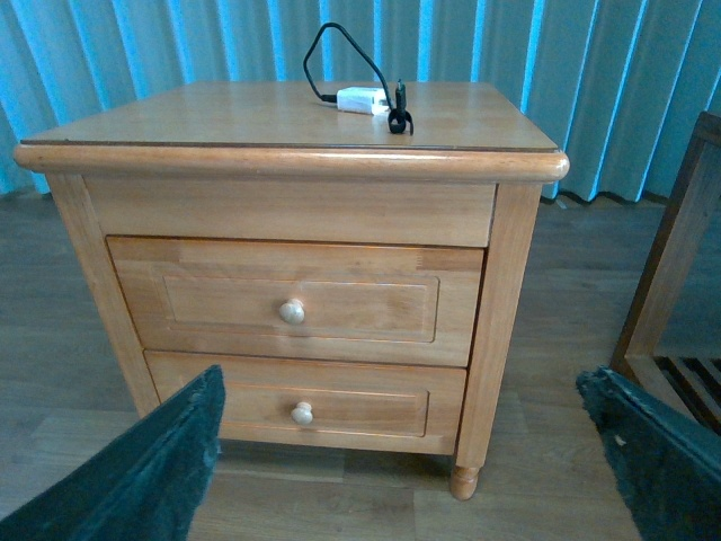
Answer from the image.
what's the side-to-side gap from the fingers to the drawer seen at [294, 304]
[1] 0.075 meters to the right [2] 0.075 meters to the left
-> [2] 0.075 meters to the left
Tell me the along-axis distance from the gripper's tips to the drawer.
[1] 0.449 meters [2] 0.297 meters [3] 0.196 meters
-> [2] 0.297 meters
